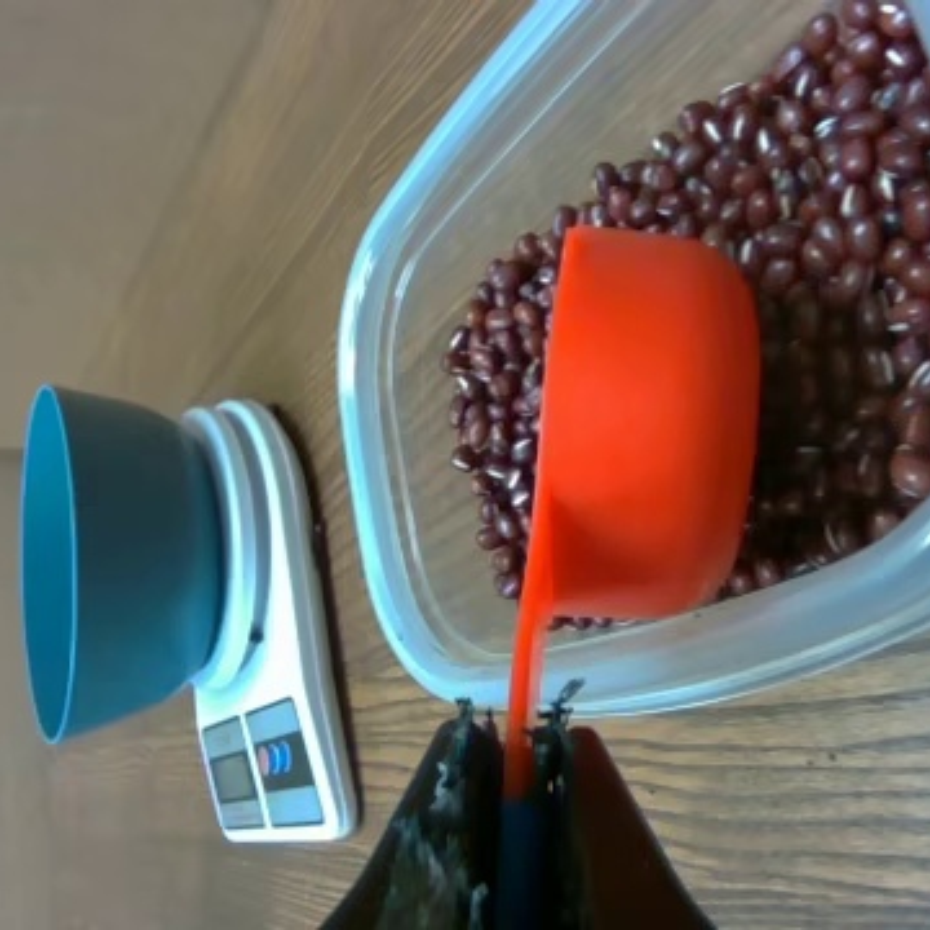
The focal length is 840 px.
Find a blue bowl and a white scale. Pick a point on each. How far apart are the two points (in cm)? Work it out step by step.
Blue bowl: pixel (120, 512), depth ~ 34.3 cm
White scale: pixel (269, 711), depth ~ 38.5 cm
Gap in the image plane ~ 10.5 cm
Depth gap = 38.5 - 34.3 = 4.2 cm
Straight-line distance = sqrt(gap in the image plane**2 + depth gap**2) = sqrt(10.5**2 + 4.2**2) = 11.3 cm
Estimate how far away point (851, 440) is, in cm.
14.1
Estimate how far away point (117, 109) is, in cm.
52.3
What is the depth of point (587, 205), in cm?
18.4
